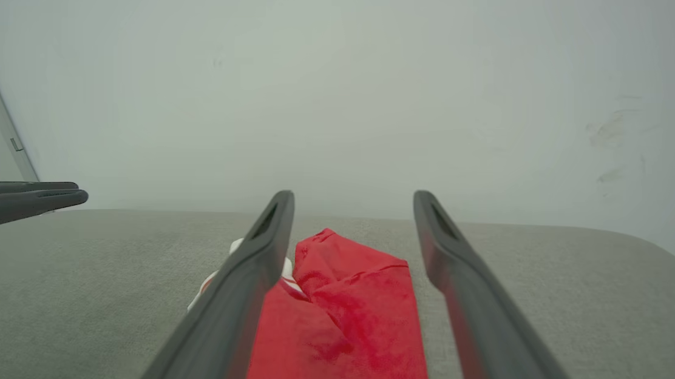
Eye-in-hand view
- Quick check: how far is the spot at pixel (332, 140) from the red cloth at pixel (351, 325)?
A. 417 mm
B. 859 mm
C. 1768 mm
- A
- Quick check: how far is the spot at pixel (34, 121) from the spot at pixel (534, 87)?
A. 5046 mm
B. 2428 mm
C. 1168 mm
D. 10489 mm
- C
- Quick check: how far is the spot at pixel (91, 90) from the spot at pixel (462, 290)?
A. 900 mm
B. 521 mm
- A
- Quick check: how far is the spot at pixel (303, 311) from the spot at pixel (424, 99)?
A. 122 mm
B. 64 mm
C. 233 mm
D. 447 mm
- D
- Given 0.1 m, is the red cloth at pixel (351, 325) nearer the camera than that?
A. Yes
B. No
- B
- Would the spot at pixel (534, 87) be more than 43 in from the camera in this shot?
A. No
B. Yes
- A
